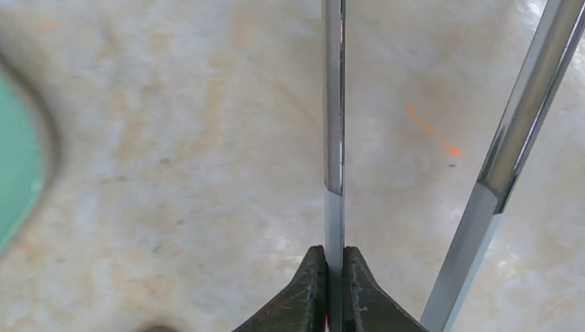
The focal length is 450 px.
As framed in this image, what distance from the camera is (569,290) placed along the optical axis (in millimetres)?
179

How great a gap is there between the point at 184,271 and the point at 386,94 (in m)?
0.144

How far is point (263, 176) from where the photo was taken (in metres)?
0.213

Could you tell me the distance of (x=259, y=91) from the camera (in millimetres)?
203

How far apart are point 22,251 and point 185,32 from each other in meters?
0.172

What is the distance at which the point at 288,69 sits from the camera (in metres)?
0.195

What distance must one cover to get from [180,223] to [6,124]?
104 millimetres

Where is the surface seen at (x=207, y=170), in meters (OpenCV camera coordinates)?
(-0.040, 0.002, 0.222)

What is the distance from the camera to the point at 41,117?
0.242 meters

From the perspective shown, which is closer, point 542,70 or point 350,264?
point 350,264

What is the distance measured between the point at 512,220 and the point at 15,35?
25.0cm

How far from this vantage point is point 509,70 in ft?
0.543

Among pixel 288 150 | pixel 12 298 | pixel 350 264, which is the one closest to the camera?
pixel 350 264

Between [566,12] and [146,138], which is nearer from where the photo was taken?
[566,12]

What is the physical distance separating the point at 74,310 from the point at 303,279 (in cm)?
22.7

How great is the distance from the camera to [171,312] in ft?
0.841

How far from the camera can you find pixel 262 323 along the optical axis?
8.3 cm

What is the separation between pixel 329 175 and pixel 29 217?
7.12 inches

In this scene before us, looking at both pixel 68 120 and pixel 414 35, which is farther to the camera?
pixel 68 120

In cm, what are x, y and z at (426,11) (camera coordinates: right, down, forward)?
(5.2, -6.0, 17.1)

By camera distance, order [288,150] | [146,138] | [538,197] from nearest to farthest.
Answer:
[538,197] → [288,150] → [146,138]

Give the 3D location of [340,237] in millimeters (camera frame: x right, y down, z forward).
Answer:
(23, 34, 207)

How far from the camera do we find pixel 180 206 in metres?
0.233
